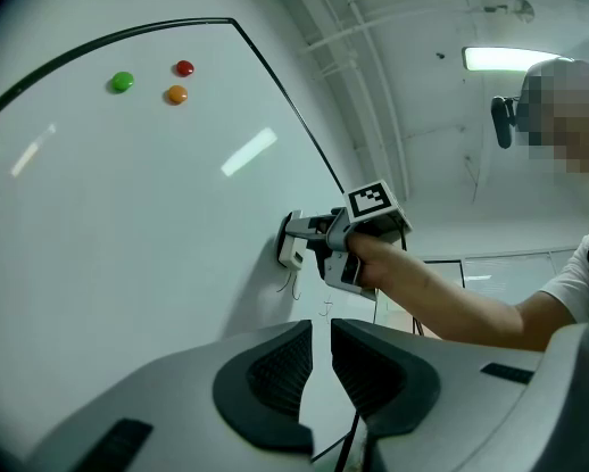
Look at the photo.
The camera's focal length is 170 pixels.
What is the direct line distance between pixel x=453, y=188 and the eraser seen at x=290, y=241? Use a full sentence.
The actual distance between pixel x=453, y=188 and the eraser seen at x=290, y=241 is close to 112.1 inches.

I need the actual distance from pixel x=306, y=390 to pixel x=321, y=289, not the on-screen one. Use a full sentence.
A straight line from pixel x=306, y=390 to pixel x=321, y=289 would be 9.5 inches long.

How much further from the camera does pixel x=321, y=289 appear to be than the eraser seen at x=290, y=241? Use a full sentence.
Measured from the camera, pixel x=321, y=289 sits behind the eraser seen at x=290, y=241 by 3.9 inches.

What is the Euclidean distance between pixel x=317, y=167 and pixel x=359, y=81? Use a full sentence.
From pixel x=317, y=167 to pixel x=359, y=81 it is 52.3 inches.

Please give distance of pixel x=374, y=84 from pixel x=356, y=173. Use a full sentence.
The distance of pixel x=374, y=84 from pixel x=356, y=173 is about 40.2 inches.

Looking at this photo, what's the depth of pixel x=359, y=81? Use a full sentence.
The camera sees pixel x=359, y=81 at a depth of 41.8 inches.

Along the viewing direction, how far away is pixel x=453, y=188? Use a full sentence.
Looking through the camera, pixel x=453, y=188 is about 72.6 inches away.

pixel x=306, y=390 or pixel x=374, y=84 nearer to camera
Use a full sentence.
In the depth comparison of pixel x=306, y=390 and pixel x=374, y=84, the closer one is pixel x=306, y=390.

